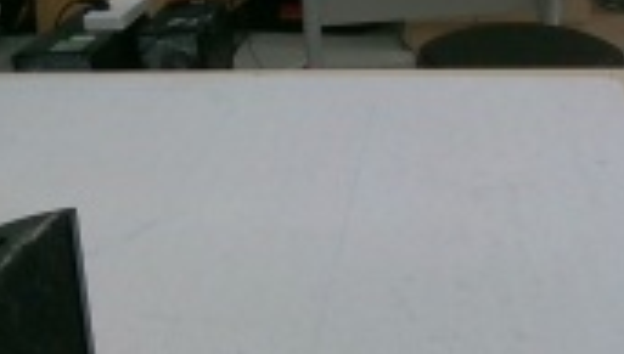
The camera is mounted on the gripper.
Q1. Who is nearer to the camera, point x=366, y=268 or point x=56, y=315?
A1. Point x=56, y=315.

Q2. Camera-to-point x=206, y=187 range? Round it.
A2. 32cm.

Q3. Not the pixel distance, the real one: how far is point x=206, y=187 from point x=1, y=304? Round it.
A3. 25cm.

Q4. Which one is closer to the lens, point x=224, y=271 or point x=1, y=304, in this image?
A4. Point x=1, y=304.

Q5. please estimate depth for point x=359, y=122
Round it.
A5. 38cm.

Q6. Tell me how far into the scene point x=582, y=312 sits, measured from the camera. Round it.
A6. 23cm.

